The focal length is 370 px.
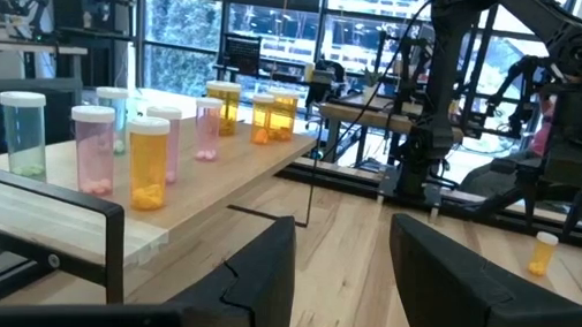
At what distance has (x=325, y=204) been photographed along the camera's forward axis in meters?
0.70

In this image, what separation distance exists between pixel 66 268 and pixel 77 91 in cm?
363.3

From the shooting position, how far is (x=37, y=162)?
29.4cm

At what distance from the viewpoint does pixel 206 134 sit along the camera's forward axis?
38.5 centimetres

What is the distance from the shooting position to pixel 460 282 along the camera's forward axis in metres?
0.07

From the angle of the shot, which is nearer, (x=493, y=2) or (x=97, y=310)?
(x=97, y=310)

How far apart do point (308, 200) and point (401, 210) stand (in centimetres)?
18.1

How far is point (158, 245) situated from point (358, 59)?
403.2 cm

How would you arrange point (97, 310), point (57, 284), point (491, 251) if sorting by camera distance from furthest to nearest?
point (491, 251) > point (57, 284) > point (97, 310)

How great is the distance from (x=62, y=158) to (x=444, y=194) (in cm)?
67.0

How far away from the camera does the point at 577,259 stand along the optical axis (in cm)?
60.5

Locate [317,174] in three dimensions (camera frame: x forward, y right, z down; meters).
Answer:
(0.828, 0.060, 0.024)

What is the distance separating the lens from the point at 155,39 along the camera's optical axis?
4652 millimetres

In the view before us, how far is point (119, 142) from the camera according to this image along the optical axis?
38.1 cm

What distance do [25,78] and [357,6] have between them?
10.474ft

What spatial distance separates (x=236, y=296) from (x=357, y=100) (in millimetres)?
2293

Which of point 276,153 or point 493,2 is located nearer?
point 276,153

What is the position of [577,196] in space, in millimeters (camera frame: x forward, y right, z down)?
(485, 390, 45)

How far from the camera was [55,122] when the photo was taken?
3106 millimetres

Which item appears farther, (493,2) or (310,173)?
(310,173)

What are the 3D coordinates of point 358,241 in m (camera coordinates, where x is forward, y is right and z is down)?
(0.571, 0.105, 0.120)

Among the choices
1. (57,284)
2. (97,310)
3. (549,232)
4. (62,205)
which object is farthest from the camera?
(549,232)

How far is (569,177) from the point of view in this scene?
1.518 feet
